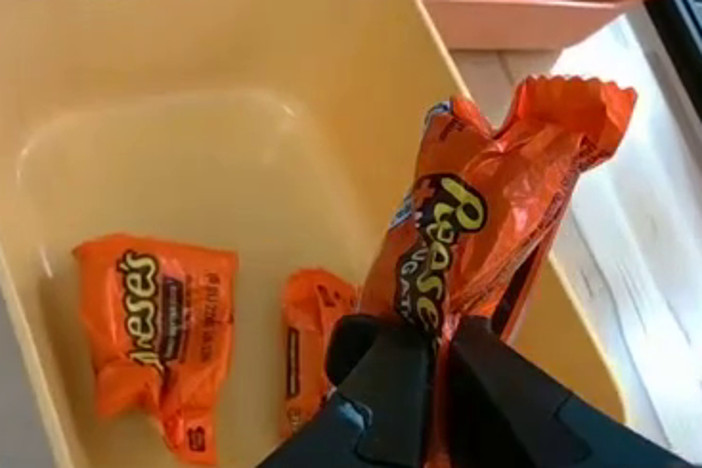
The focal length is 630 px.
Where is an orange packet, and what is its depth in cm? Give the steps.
Pixel: (155, 283)
Opposite edges: (91, 346), (228, 354)
Apparent size = √((228 − 91)² + (354 − 346)²) = 137 px
True size ≈ 3.9 cm
Distance = focal length × true size ÷ apparent size = 630 × 3.9 ÷ 137 = 17.9 cm
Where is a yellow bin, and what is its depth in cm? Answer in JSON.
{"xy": [194, 113], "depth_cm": 24.3}
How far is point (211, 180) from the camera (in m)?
0.236
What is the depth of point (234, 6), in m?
0.216
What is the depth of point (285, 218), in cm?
24.2
